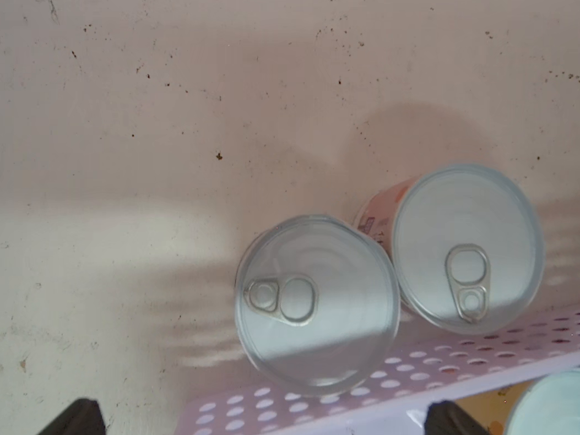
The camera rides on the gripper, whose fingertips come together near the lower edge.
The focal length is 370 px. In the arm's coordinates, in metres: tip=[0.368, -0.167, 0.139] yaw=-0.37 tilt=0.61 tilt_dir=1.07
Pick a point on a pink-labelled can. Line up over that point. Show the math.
Pink-labelled can: pixel (453, 224)
Where the gripper would land: (248, 358)
Error right in the picture ≈ 0.096 m
Error up in the picture ≈ 0.056 m
Picture right, in the arm's axes = (cos(yaw), sin(yaw)) = (cos(-0.37), sin(-0.37)) = (0.932, -0.362)
Picture up, in the arm's axes = (-sin(yaw), cos(yaw)) = (0.362, 0.932)
Move = error right × picture right + error up × picture up = 0.096 × (0.932, -0.362) + 0.056 × (0.362, 0.932) = (0.110, 0.017) m
Goal = tip + move = (0.368, -0.167) + (0.110, 0.017) = (0.478, -0.150) m
Distance to move = √(0.110² + 0.017²) = 0.111 m
Lined up before moving (within 0.02 m)? 0.111 ≥ 0.02, so no
